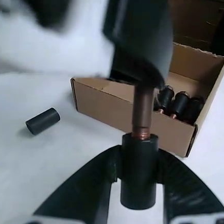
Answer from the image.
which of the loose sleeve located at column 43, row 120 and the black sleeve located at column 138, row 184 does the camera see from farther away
the loose sleeve
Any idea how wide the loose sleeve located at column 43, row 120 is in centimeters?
1.9 cm
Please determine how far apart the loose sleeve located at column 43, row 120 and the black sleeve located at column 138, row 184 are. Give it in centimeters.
18.7 cm
